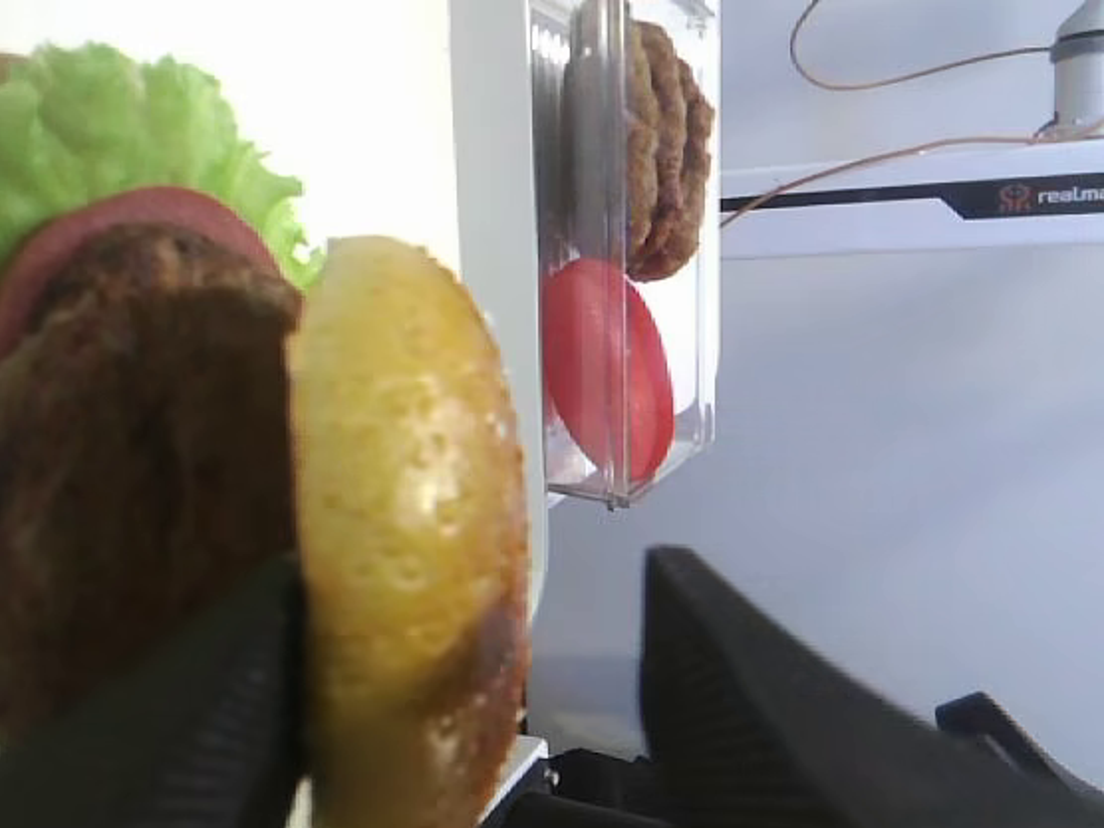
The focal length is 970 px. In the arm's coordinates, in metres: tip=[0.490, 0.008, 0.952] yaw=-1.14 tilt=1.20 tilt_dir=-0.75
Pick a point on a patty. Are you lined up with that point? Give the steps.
Patty: pixel (118, 477)
Going straight down, the gripper lands at: (479, 655)
Error right in the picture: about -0.011 m
Error up in the picture: about 0.022 m
Picture right, in the arm's axes = (cos(yaw), sin(yaw)) = (cos(-1.14), sin(-1.14)) = (0.418, -0.909)
Picture up, in the arm's axes = (-sin(yaw), cos(yaw)) = (0.909, 0.418)
Move = error right * picture right + error up * picture up = -0.011 * (0.418, -0.909) + 0.022 * (0.909, 0.418) = (0.015, 0.019) m
New position = tip + move = (0.490, 0.008) + (0.015, 0.019) = (0.505, 0.027) m
Distance to move = sqrt(0.015^2 + 0.019^2) = 0.024 m
Lined up (within 0.02 m)? 0.024 >= 0.02, so no
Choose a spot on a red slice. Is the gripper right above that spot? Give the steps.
Red slice: pixel (590, 352)
Going straight down, the gripper lands at: (479, 655)
Error right in the picture: about 0.197 m
Error up in the picture: about 0.052 m
Picture right, in the arm's axes = (cos(yaw), sin(yaw)) = (cos(-1.14), sin(-1.14)) = (0.418, -0.909)
Picture up, in the arm's axes = (-sin(yaw), cos(yaw)) = (0.909, 0.418)
Move = error right * picture right + error up * picture up = 0.197 * (0.418, -0.909) + 0.052 * (0.909, 0.418) = (0.130, -0.157) m
New position = tip + move = (0.490, 0.008) + (0.130, -0.157) = (0.620, -0.149) m
Distance to move = sqrt(0.130^2 + (-0.157)^2) = 0.204 m
Lined up (within 0.02 m)? 0.204 >= 0.02, so no
